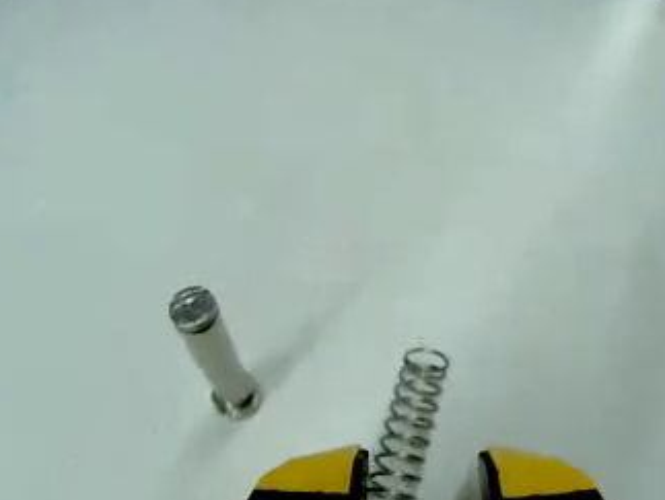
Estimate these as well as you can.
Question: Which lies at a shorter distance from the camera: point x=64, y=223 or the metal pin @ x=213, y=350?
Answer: the metal pin @ x=213, y=350

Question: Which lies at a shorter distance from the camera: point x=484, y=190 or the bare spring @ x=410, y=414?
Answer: the bare spring @ x=410, y=414

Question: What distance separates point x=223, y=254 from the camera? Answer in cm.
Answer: roughly 17.9 cm

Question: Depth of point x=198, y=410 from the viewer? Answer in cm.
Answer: roughly 13.6 cm

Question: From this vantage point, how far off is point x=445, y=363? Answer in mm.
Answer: roughly 149 mm

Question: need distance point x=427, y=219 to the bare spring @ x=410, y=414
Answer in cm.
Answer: roughly 9.3 cm

